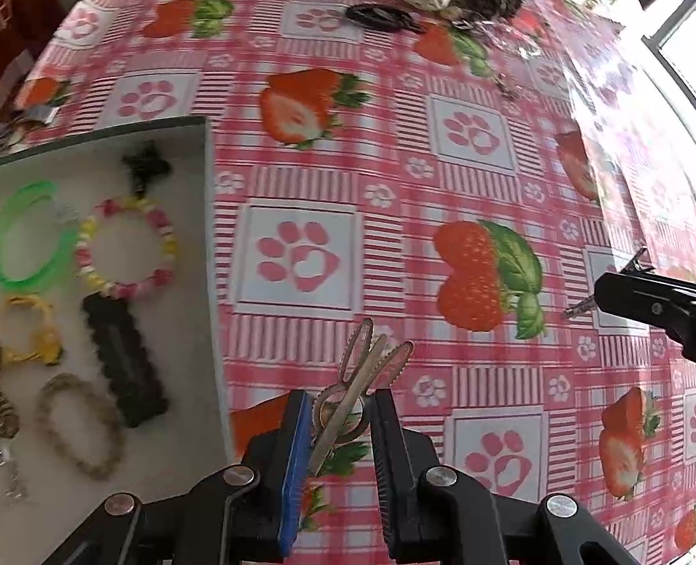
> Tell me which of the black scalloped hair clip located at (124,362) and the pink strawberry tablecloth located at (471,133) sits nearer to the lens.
The black scalloped hair clip
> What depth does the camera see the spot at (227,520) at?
~6.4 cm
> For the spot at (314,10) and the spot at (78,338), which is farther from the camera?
The spot at (314,10)
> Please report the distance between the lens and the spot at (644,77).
~43.5 cm
